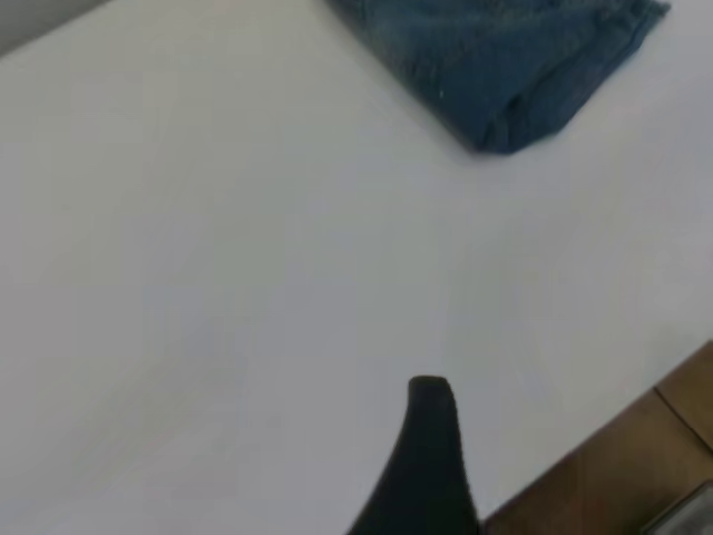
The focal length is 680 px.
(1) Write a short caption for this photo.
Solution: A folded piece of denim lies at the top edge of a white surface.
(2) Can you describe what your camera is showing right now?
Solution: A mostly bare white surface fills the view, with a bit of dark blue denim at the top, a black tapered finger at the bottom and brown flooring in the lower right corner.
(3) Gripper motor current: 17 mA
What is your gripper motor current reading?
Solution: My gripper motor current reads 17 mA.
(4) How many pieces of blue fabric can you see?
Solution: Just one.
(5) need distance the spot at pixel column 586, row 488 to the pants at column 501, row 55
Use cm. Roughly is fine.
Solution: Roughly 94 cm.
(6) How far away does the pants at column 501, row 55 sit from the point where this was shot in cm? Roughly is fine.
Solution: Roughly 59 cm.
